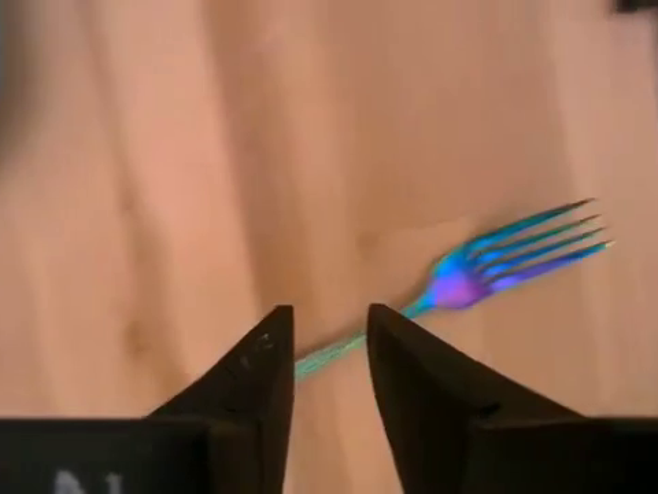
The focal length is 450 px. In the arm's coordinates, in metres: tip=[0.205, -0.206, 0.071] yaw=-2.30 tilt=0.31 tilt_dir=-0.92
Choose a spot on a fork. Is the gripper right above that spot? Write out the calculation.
Fork: at (485, 266)
Spot straight below the gripper: (301, 288)
Error right in the picture ≈ 0.077 m
Error up in the picture ≈ 0.008 m
Picture right, in the arm's axes = (cos(yaw), sin(yaw)) = (cos(-2.30), sin(-2.30)) = (-0.666, -0.746)
Picture up, in the arm's axes = (-sin(yaw), cos(yaw)) = (0.746, -0.666)
Move = error right × picture right + error up × picture up = 0.077 × (-0.666, -0.746) + 0.008 × (0.746, -0.666) = (-0.045, -0.063) m
Goal = tip + move = (0.205, -0.206) + (-0.045, -0.063) = (0.160, -0.269) m
Distance to move = √((-0.045)² + (-0.063)²) = 0.077 m
Lined up (within 0.02 m)? 0.077 ≥ 0.02, so no
